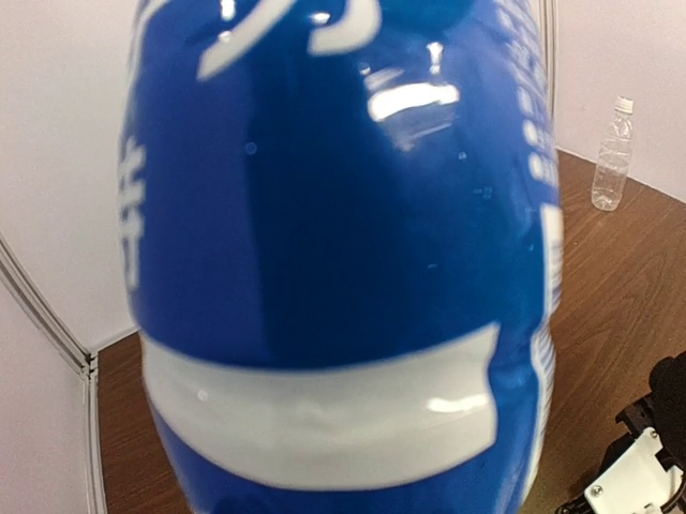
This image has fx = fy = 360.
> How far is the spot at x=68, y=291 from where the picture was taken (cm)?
About 45.3 centimetres.
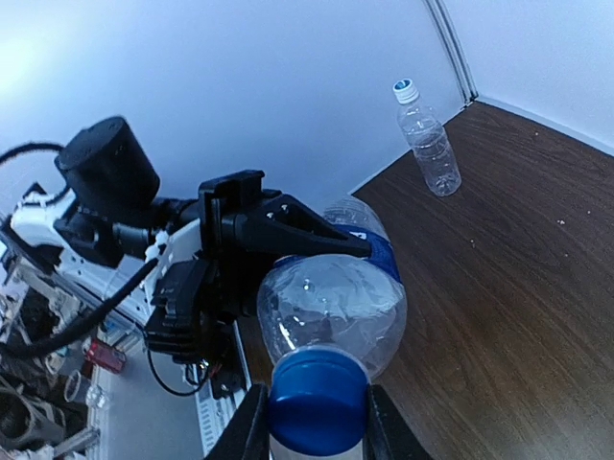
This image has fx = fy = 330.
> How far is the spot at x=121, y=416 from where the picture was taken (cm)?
About 58.3 centimetres.
